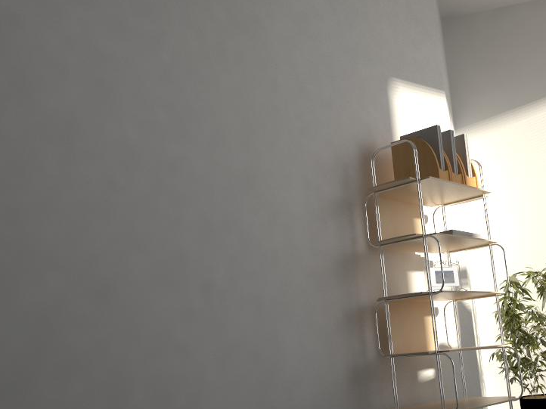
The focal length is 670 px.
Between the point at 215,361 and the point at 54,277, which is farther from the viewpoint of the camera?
the point at 215,361

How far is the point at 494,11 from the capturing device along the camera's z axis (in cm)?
480

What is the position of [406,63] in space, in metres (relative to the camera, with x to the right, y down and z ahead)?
(0.74, -0.78, 3.75)

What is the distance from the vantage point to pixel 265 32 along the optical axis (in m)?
2.97

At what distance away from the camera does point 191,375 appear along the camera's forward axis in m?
2.31

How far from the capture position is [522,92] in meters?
4.63

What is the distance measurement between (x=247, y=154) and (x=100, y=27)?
0.73 metres

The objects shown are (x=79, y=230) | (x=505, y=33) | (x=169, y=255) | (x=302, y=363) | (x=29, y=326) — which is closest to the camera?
(x=29, y=326)

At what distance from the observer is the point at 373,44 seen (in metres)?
3.55

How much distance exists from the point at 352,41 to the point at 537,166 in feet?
6.07

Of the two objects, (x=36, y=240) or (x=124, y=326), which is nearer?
(x=36, y=240)

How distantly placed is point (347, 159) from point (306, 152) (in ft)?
0.93

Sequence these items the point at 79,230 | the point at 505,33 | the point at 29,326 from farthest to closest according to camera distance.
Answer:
the point at 505,33 → the point at 79,230 → the point at 29,326

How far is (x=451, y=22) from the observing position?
490cm

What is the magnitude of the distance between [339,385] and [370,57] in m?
1.70

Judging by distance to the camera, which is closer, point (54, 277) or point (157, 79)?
point (54, 277)

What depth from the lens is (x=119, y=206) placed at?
7.42ft

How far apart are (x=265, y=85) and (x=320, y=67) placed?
41 centimetres

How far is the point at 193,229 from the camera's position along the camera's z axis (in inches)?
96.8

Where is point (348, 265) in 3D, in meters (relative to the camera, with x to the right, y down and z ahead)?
(0.34, 0.28, 3.03)

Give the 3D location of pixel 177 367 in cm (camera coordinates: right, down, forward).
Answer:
(-33, 56, 228)

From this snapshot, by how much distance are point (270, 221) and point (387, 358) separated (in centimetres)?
92

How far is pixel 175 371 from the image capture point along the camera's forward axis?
2.27m
